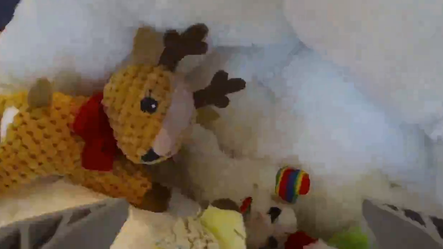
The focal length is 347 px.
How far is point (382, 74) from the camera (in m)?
0.187
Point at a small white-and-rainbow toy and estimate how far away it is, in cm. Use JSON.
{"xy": [289, 183], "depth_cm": 30.8}
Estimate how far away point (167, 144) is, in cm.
23.8
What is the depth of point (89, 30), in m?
0.235
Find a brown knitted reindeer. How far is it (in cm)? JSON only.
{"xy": [73, 144], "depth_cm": 22.3}
